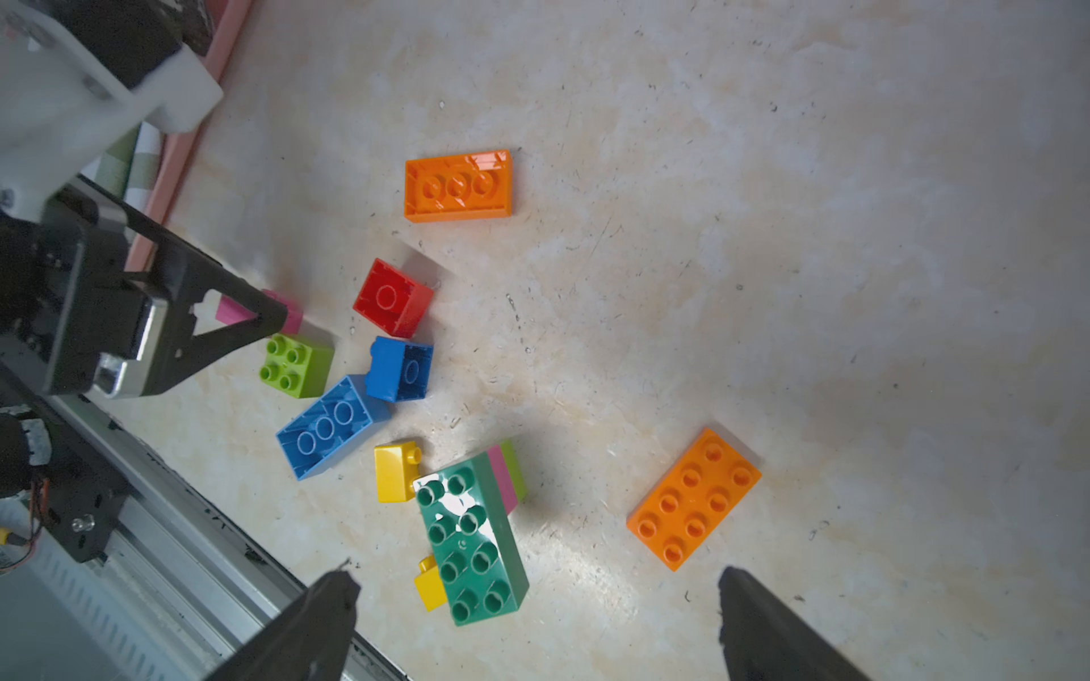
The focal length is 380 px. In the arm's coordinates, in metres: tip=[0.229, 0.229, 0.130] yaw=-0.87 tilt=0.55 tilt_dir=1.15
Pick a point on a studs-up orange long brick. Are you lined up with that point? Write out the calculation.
Studs-up orange long brick: pixel (713, 476)
Going straight down, the gripper lands at: (595, 467)
Offset right in the image ~ 0.059 m
Offset up in the image ~ 0.003 m
Image right, in the arm's axes = (cos(yaw), sin(yaw)) = (cos(-0.87), sin(-0.87)) = (0.645, -0.764)
Image up, in the arm's axes = (-sin(yaw), cos(yaw)) = (0.764, 0.645)
Move = offset right * image right + offset up * image up = 0.059 * (0.645, -0.764) + 0.003 * (0.764, 0.645) = (0.040, -0.043) m
New position = tip + move = (0.229, 0.229) + (0.040, -0.043) = (0.269, 0.186) m
Distance to move = sqrt(0.040**2 + (-0.043)**2) = 0.059 m
Lined up (within 0.02 m)? 0.059 >= 0.02, so no
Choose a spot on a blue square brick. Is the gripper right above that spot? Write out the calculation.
Blue square brick: pixel (399, 372)
Going straight down, the gripper lands at: (595, 467)
Offset right in the image ~ -0.100 m
Offset up in the image ~ 0.047 m
Image right, in the arm's axes = (cos(yaw), sin(yaw)) = (cos(-0.87), sin(-0.87)) = (0.645, -0.764)
Image up, in the arm's axes = (-sin(yaw), cos(yaw)) = (0.764, 0.645)
Move = offset right * image right + offset up * image up = -0.100 * (0.645, -0.764) + 0.047 * (0.764, 0.645) = (-0.029, 0.107) m
New position = tip + move = (0.229, 0.229) + (-0.029, 0.107) = (0.200, 0.336) m
Distance to move = sqrt((-0.029)**2 + 0.107**2) = 0.111 m
Lined up (within 0.02 m)? 0.111 >= 0.02, so no
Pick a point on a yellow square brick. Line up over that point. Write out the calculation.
Yellow square brick: pixel (395, 457)
Going straight down, the gripper lands at: (595, 467)
Offset right in the image ~ -0.113 m
Offset up in the image ~ 0.001 m
Image right, in the arm's axes = (cos(yaw), sin(yaw)) = (cos(-0.87), sin(-0.87)) = (0.645, -0.764)
Image up, in the arm's axes = (-sin(yaw), cos(yaw)) = (0.764, 0.645)
Move = offset right * image right + offset up * image up = -0.113 * (0.645, -0.764) + 0.001 * (0.764, 0.645) = (-0.072, 0.087) m
New position = tip + move = (0.229, 0.229) + (-0.072, 0.087) = (0.157, 0.316) m
Distance to move = sqrt((-0.072)**2 + 0.087**2) = 0.113 m
Lined up already (within 0.02 m)? 0.113 >= 0.02, so no
